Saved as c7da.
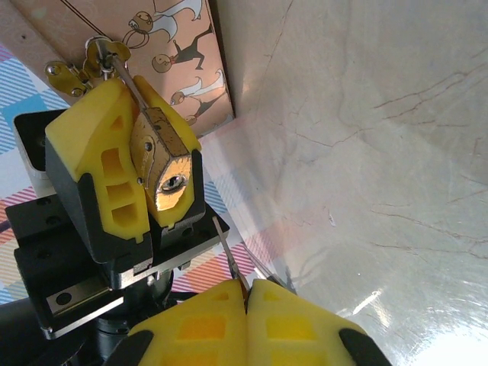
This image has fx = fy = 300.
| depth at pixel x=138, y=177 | 119 mm |
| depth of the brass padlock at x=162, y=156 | 102 mm |
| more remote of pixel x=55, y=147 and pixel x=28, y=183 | pixel x=28, y=183 |
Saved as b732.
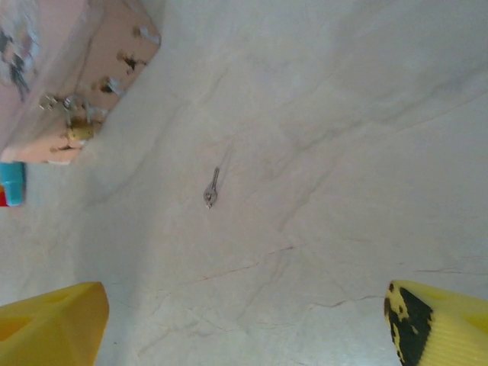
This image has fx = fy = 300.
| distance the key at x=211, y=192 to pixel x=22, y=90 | 247 mm |
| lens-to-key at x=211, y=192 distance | 292 mm |
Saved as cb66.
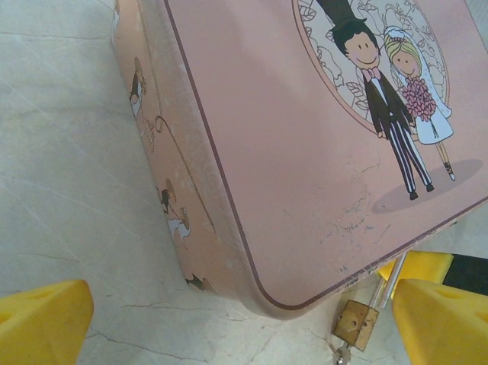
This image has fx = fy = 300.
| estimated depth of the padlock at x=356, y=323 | 195 mm |
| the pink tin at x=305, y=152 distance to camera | 119 mm |
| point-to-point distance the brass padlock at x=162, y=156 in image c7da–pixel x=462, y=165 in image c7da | 87 mm |
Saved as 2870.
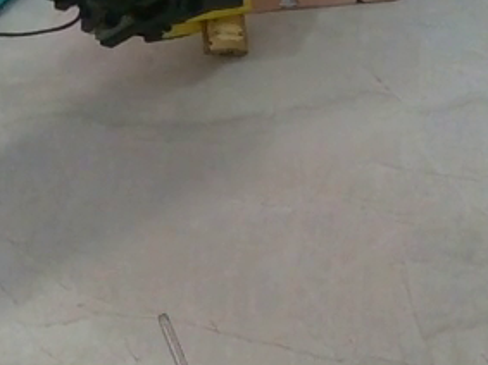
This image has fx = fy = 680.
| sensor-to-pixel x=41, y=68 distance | 517 mm |
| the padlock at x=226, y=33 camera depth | 454 mm |
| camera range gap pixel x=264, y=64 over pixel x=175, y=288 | 120 mm |
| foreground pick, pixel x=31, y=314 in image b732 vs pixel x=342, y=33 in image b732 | pixel x=31, y=314 in image b732 |
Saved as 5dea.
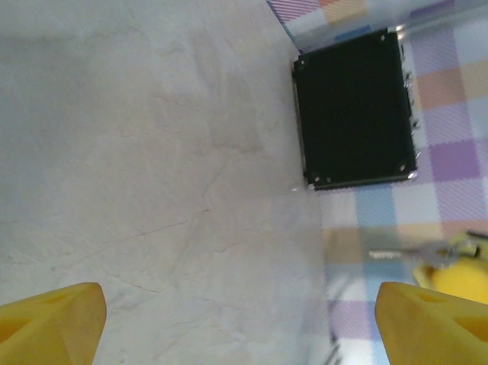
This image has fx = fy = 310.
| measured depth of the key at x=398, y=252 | 728 mm |
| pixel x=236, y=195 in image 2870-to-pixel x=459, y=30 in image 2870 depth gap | 64 mm |
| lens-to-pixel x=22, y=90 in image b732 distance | 332 mm |
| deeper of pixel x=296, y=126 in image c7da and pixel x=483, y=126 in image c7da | pixel x=296, y=126 in image c7da |
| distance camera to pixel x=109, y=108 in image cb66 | 172 mm |
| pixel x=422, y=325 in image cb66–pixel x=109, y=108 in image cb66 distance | 176 mm |
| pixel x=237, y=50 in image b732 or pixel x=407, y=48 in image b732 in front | pixel x=407, y=48 in image b732 |
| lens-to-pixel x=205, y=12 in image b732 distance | 305 mm |
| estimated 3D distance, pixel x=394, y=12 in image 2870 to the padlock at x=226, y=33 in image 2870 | 113 mm |
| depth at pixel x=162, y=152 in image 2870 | 413 mm |
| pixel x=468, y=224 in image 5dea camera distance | 674 mm |
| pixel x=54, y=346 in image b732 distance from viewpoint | 70 mm |
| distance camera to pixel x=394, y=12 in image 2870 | 465 mm |
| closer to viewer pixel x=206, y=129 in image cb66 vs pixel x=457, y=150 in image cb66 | pixel x=206, y=129 in image cb66 |
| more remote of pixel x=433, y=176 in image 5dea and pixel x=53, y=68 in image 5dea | pixel x=433, y=176 in image 5dea |
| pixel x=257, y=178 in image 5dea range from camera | 466 mm |
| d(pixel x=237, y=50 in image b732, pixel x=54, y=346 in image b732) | 271 mm |
